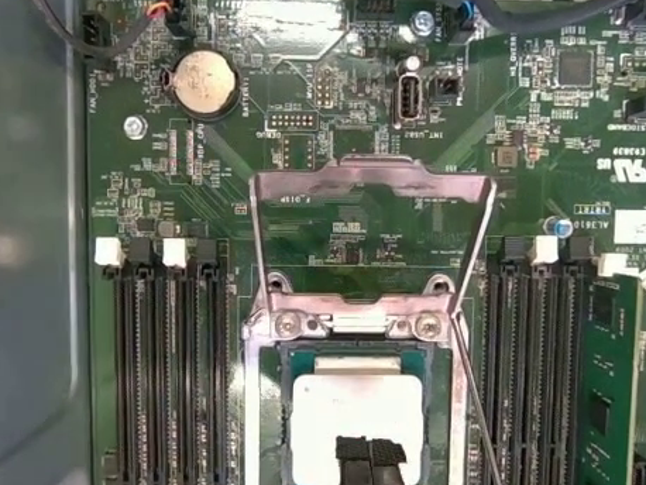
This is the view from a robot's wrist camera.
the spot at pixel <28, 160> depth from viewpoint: 160 mm.
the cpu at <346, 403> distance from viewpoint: 183 mm.
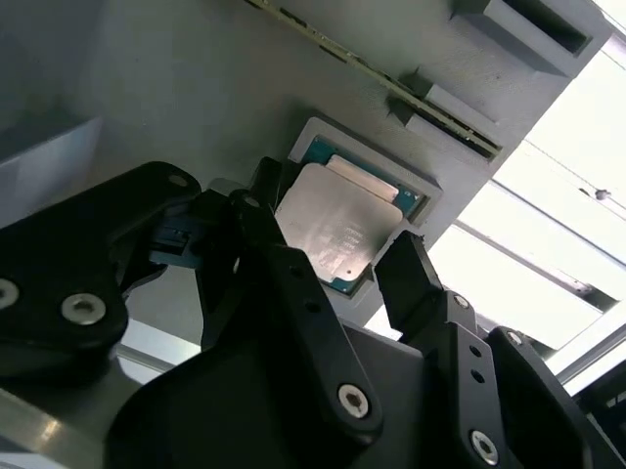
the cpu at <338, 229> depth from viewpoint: 148 mm.
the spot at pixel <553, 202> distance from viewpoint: 165 mm.
